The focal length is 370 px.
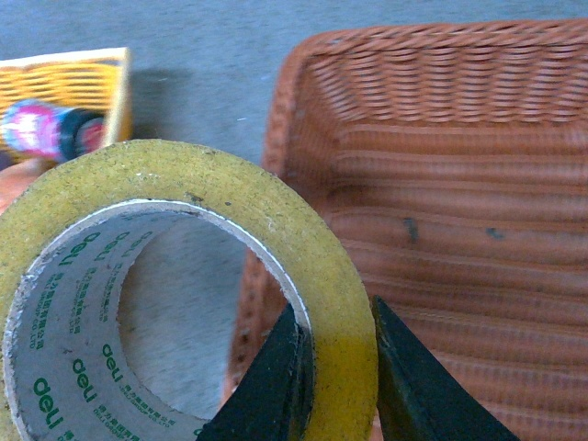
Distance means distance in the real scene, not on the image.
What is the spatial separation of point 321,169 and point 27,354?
201mm

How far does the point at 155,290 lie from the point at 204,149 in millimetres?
233

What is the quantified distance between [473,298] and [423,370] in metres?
0.181

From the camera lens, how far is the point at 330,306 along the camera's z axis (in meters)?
0.086

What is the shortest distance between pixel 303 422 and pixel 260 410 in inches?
1.06

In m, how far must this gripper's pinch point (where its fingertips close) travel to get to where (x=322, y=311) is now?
0.015

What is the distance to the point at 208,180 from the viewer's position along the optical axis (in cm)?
8.6

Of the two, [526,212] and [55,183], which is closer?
[55,183]

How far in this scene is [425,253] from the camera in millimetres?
241

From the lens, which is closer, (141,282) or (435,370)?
(435,370)

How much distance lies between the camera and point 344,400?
0.083 m

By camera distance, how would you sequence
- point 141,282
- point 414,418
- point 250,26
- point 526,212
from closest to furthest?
point 414,418
point 526,212
point 141,282
point 250,26

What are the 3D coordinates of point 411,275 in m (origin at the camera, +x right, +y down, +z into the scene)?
(0.076, 0.033, 0.239)

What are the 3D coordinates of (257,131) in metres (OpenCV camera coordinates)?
(-0.031, -0.078, 0.305)

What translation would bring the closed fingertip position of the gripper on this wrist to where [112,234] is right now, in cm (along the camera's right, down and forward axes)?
(-5.9, -2.0, 0.1)

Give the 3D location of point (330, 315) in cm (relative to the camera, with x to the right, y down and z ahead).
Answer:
(0.8, 2.1, 8.5)

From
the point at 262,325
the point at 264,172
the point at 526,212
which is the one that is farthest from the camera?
the point at 526,212

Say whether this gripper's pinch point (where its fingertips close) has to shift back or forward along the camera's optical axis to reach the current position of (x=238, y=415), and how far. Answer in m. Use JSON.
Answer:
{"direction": "back", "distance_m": 0.040}

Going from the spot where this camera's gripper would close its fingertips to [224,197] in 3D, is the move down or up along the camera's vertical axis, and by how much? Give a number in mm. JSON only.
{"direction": "up", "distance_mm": 29}

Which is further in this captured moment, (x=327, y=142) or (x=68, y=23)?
(x=68, y=23)

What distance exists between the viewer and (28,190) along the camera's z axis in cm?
8.7

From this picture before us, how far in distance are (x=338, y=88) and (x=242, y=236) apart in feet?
0.645

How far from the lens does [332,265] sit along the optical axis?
0.087 meters

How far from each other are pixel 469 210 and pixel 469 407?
20.3 cm

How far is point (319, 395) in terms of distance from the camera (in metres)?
0.083

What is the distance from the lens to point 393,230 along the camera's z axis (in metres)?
0.249

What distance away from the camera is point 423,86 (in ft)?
0.797
